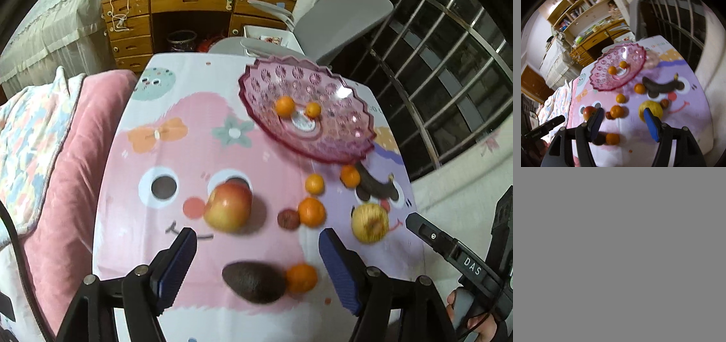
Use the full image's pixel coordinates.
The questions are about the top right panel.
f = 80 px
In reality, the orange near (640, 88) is 4 centimeters wide.
